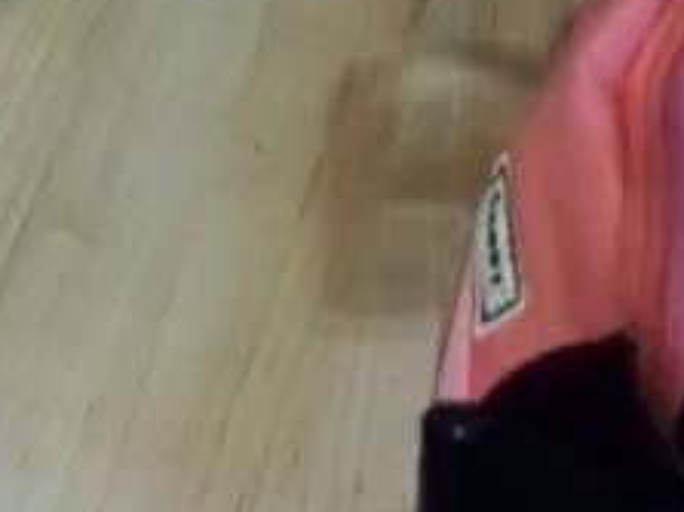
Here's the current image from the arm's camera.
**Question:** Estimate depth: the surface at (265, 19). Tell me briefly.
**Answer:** The scene depth at the surface at (265, 19) is 0.329 m.

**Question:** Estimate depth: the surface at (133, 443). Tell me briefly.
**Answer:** The scene depth at the surface at (133, 443) is 0.272 m.

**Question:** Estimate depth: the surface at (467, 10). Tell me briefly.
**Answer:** The scene depth at the surface at (467, 10) is 0.326 m.

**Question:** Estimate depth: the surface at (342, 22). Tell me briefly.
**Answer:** The scene depth at the surface at (342, 22) is 0.327 m.

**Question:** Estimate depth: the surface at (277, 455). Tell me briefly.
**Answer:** The scene depth at the surface at (277, 455) is 0.269 m.

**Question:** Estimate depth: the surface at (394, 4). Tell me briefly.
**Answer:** The scene depth at the surface at (394, 4) is 0.329 m.

